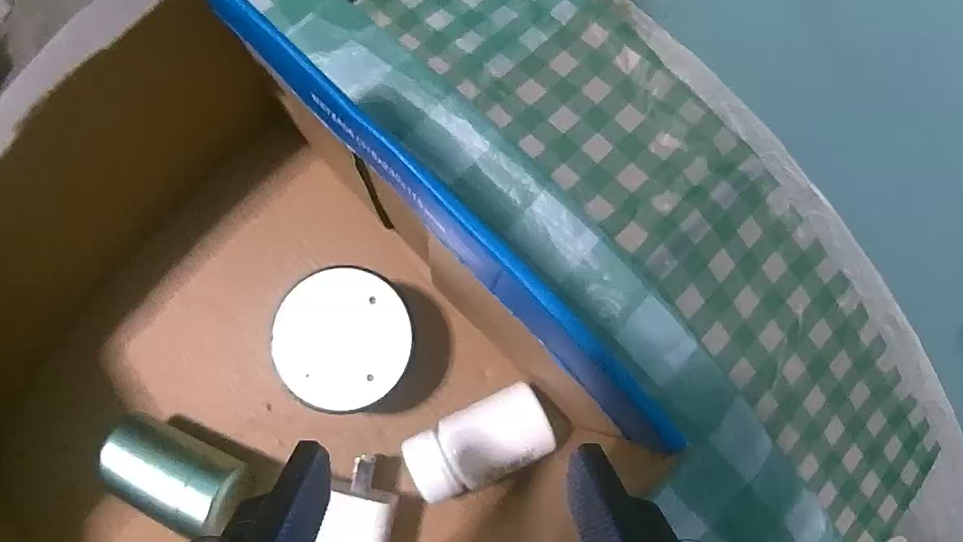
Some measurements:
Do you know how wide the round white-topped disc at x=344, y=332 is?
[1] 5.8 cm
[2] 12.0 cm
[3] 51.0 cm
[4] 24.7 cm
[1] 5.8 cm
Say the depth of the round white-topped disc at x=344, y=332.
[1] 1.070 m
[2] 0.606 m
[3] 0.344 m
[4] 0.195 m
[4] 0.195 m
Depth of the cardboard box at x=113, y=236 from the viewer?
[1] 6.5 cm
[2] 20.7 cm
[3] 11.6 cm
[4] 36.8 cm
[2] 20.7 cm
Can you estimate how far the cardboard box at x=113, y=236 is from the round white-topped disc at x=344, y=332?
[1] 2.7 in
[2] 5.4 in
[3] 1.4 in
[2] 5.4 in
